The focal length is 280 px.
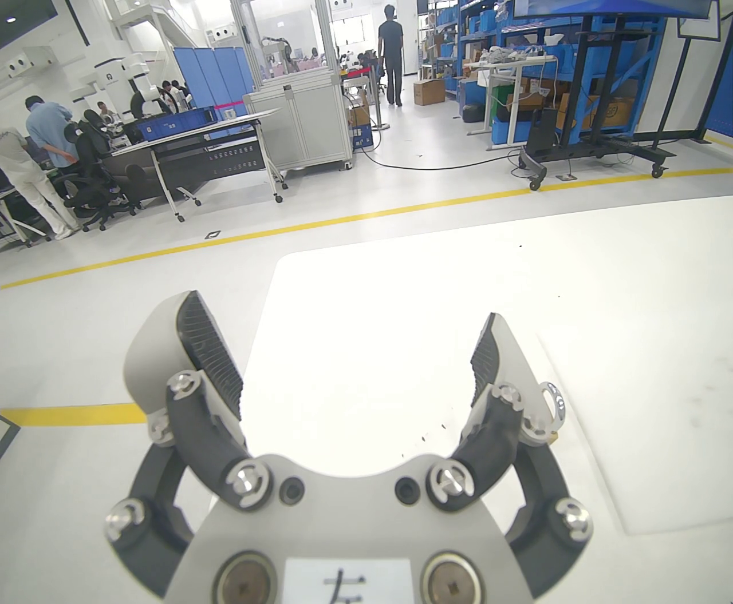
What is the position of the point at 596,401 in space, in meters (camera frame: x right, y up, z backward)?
(0.236, -0.098, -0.255)

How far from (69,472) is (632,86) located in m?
4.574

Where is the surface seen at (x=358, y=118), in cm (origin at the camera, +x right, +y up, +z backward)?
(3.0, 225.9, -331.4)

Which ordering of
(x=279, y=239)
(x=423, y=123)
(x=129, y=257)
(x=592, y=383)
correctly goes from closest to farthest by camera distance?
(x=592, y=383) → (x=279, y=239) → (x=129, y=257) → (x=423, y=123)

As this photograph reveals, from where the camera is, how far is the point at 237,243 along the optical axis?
2179 mm

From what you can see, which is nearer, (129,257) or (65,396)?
(65,396)

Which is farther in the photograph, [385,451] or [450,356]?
[450,356]

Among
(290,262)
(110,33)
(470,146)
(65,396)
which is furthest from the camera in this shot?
(110,33)

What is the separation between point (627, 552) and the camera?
0.577ft

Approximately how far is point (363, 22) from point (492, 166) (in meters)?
5.661

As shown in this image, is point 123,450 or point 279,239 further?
point 279,239

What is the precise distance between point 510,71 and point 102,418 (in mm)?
4199

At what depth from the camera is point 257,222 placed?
94.71 inches

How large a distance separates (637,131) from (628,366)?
3527 millimetres

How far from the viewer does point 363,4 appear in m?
5.237

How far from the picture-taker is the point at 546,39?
7.238 feet

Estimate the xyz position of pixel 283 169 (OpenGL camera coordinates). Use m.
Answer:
(-0.820, 1.490, -3.036)

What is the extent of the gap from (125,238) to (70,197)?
5.140 feet

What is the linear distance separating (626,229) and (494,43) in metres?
4.602

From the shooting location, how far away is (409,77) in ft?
20.928

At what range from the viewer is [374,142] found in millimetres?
3632

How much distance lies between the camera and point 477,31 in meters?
3.593

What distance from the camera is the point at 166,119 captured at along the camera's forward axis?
7.373 feet
